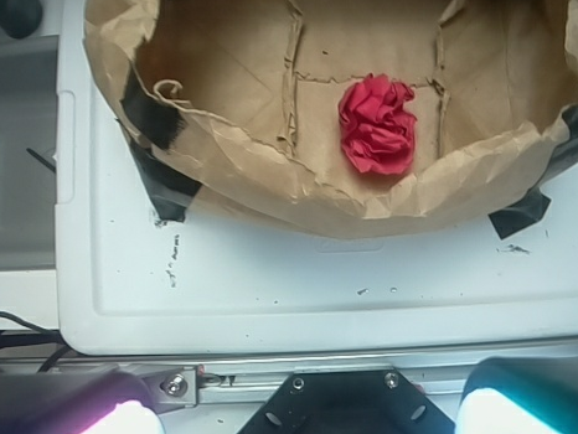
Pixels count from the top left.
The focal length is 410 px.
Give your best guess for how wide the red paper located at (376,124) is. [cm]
5.1 cm
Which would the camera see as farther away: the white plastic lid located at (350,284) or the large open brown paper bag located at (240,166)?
the white plastic lid
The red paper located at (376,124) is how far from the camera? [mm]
247 mm
